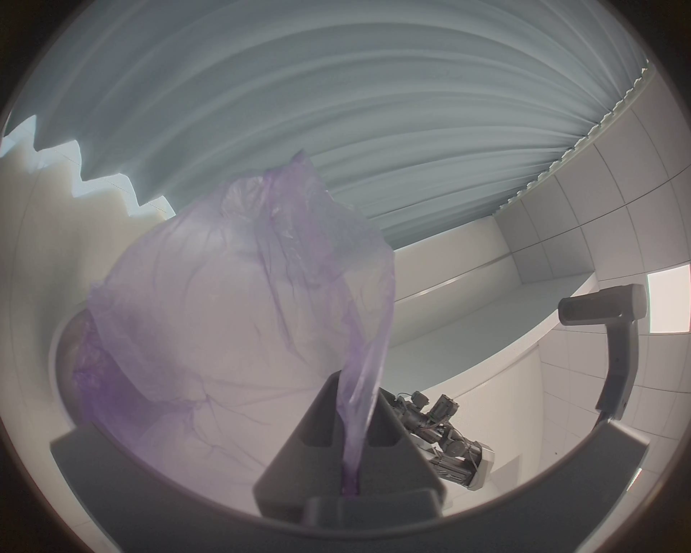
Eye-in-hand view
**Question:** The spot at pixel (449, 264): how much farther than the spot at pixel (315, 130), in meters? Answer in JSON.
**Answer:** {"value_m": 1.37}

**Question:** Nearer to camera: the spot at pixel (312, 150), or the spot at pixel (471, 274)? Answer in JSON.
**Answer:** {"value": "spot at pixel (312, 150)"}

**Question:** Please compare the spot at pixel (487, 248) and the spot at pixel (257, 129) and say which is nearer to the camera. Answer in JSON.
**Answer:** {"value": "spot at pixel (257, 129)"}

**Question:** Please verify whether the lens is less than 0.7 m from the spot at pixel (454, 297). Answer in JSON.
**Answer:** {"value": false}

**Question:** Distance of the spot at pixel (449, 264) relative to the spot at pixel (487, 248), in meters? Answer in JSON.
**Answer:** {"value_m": 0.48}

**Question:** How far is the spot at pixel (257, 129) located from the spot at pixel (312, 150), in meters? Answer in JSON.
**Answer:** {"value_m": 0.20}

